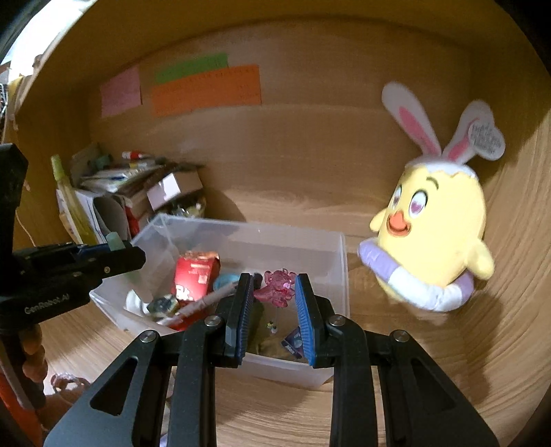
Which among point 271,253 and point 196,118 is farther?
point 196,118

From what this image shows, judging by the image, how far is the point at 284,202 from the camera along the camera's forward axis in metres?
0.35

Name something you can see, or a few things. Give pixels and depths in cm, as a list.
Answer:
- pink translucent charm (277, 289): 12.8 cm
- teal bottle (115, 241): 13.9 cm

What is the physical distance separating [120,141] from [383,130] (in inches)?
19.87

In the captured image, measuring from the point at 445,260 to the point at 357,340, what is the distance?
16.6cm

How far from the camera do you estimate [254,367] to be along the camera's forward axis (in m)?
0.15

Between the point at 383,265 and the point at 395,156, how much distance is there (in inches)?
6.65

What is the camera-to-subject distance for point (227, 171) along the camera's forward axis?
1.128 ft

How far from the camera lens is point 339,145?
0.901ft

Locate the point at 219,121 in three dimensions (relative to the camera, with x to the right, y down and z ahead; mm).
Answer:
(-81, -168, 296)

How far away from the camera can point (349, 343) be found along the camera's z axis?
61 mm

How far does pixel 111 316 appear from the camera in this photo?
0.18 m

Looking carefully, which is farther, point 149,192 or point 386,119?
point 149,192

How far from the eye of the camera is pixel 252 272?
0.970 feet

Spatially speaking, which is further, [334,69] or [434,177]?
[334,69]

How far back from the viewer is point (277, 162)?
31.5cm

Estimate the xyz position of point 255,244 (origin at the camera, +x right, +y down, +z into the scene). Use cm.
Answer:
(-2.0, 2.0, 27.2)

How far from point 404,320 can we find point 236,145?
0.34m
